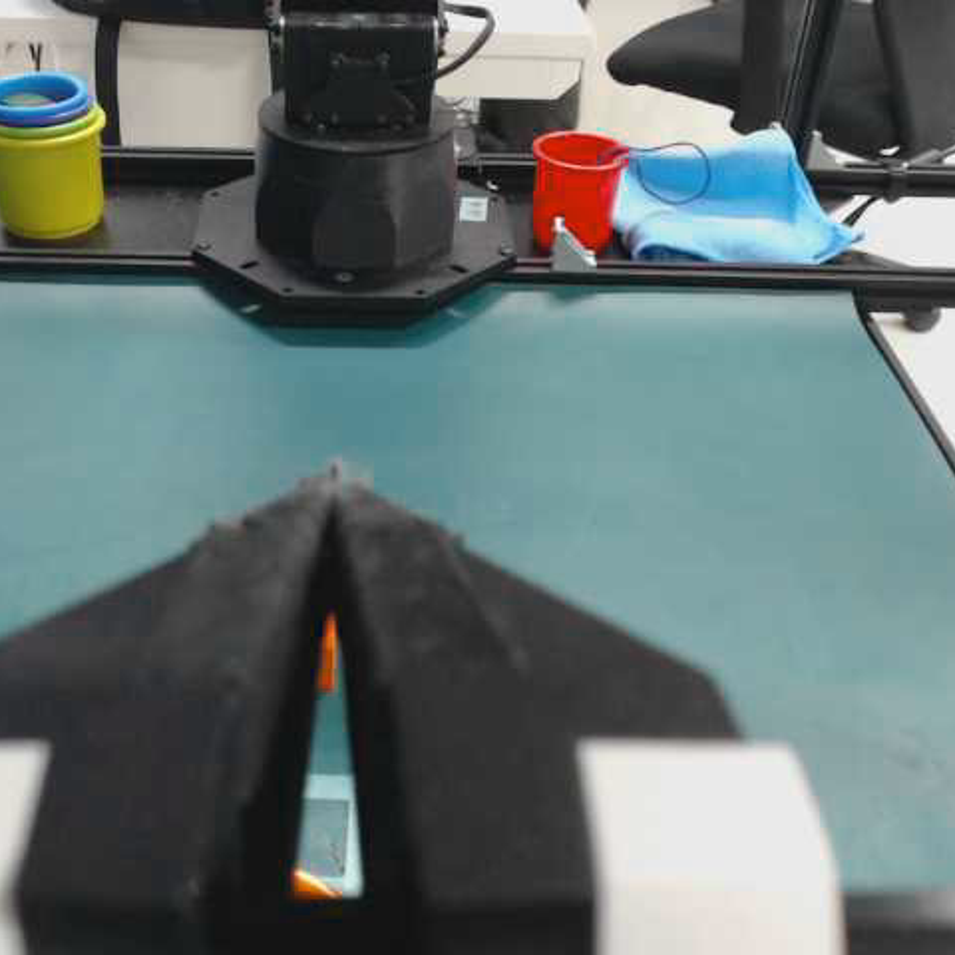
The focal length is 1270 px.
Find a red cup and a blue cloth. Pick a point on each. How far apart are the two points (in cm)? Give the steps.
Red cup: at (579, 184), depth ≈ 77.6 cm
Blue cloth: at (731, 197), depth ≈ 84.1 cm
Offset in the image plane ≈ 11.5 cm
Depth offset = 84.1 − 77.6 = 6.5 cm
Straight-line distance = √(offset in the image plane² + depth offset²) = √(11.5² + 6.5²) = 13.2 cm
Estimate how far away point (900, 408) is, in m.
0.659
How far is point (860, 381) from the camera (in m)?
0.684
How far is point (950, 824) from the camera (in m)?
0.427
